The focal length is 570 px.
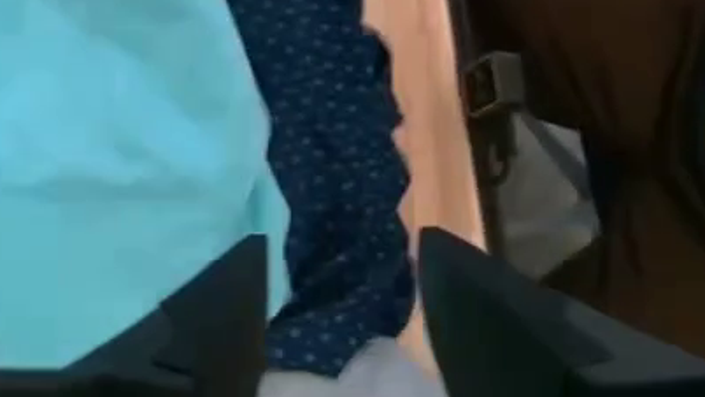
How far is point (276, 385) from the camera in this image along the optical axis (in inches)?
12.62

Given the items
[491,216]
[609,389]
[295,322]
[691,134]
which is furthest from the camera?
[691,134]

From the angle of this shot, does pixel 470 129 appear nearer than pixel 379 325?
No

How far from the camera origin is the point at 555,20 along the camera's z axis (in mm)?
707

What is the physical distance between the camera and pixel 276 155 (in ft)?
1.168

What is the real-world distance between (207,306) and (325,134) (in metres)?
0.312

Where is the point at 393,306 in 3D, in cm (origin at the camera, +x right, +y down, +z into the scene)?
(2.7, 7.4, 40.8)

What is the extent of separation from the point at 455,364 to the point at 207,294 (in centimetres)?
4.1

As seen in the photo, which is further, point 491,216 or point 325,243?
point 491,216

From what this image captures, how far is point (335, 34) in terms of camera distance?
42.6 centimetres

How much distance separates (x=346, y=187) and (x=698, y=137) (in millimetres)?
494

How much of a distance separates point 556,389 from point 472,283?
0.82 inches

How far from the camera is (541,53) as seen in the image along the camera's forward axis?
71.8 centimetres

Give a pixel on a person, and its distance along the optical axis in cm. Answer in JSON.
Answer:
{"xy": [633, 67], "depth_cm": 70.1}

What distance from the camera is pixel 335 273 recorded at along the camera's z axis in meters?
0.367

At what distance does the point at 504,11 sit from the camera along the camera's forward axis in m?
0.726

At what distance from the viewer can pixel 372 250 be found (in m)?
0.393

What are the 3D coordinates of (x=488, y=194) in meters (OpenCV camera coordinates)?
(0.115, -0.005, 0.507)
